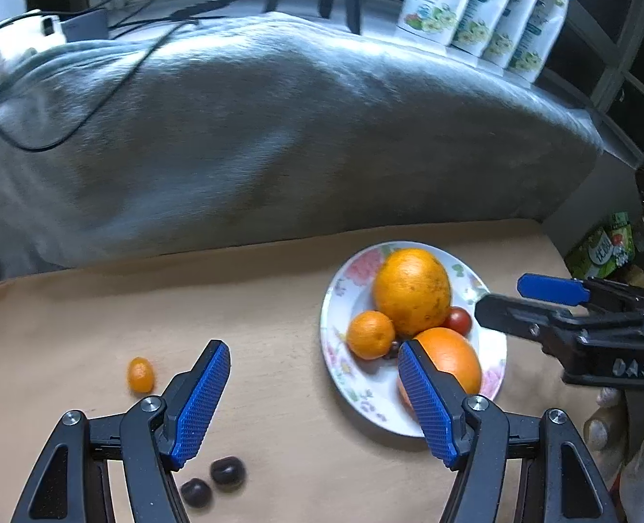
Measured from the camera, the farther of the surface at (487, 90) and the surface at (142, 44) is the surface at (487, 90).
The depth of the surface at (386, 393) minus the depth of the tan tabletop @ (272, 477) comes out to 39 millimeters.
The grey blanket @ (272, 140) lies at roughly 177 millimeters from the camera.
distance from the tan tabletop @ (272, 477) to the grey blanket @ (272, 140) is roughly 240 millimeters
